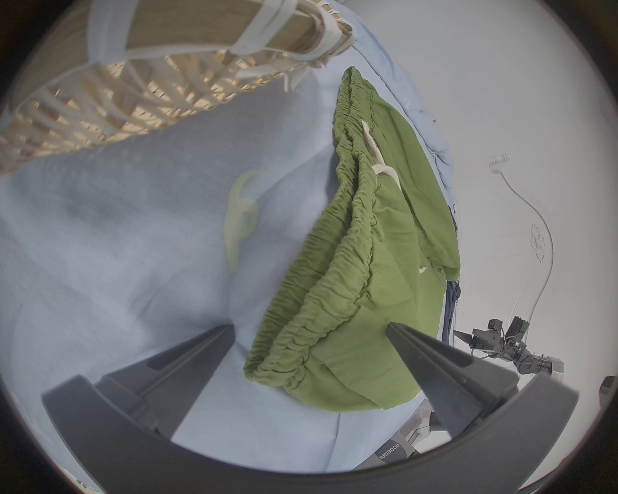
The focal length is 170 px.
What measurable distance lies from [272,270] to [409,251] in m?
0.12

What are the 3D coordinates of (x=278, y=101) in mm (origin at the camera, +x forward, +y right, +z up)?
(103, -24, 114)

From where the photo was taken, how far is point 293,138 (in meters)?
0.11

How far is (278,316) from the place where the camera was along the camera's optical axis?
0.09m

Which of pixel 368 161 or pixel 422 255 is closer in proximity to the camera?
pixel 368 161

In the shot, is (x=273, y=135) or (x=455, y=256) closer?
(x=273, y=135)

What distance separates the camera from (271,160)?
97mm

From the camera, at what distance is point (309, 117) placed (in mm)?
123

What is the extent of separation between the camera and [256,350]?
0.254 feet

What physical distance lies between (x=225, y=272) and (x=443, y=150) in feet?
3.36

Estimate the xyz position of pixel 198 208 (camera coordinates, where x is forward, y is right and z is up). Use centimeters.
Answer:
(7.0, -5.3, 1.9)

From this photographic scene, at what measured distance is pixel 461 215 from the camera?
90.3 cm

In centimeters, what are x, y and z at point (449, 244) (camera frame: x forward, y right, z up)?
(23.2, 23.9, 0.5)

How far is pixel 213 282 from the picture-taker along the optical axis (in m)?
0.07

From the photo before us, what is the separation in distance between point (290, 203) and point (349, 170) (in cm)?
4.9

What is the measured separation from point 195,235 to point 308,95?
6.33 inches

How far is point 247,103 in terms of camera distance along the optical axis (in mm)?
87

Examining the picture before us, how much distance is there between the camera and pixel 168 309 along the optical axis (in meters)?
0.06

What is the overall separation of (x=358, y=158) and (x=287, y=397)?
177 mm

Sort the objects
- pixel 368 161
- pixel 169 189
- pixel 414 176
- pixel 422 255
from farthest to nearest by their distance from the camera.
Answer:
pixel 422 255 → pixel 414 176 → pixel 368 161 → pixel 169 189

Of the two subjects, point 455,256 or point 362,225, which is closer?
point 362,225

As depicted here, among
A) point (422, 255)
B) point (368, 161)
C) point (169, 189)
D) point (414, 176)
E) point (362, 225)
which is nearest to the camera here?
point (169, 189)

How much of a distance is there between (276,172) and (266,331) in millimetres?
94
